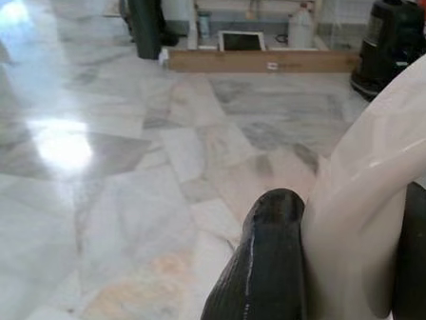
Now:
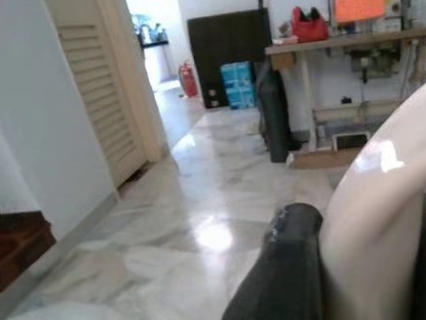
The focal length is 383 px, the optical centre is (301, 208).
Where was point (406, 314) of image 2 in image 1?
on the gripper
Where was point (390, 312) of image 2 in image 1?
on the gripper
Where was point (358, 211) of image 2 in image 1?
moved
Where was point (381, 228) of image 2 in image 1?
moved
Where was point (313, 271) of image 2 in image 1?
on the gripper
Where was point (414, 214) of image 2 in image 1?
on the gripper
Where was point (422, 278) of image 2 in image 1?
on the gripper
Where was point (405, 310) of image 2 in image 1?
on the gripper
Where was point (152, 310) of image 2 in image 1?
out of view
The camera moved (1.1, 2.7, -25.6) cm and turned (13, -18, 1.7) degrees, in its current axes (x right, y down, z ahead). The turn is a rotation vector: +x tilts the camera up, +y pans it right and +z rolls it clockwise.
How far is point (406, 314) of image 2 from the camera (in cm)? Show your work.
Same point in image 1: it moves with the camera, so can't triangulate
Depth by eye ~ 7.6 cm
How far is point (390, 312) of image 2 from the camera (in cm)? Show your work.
Same point in image 1: it moves with the camera, so can't triangulate
Depth by eye ~ 7.5 cm
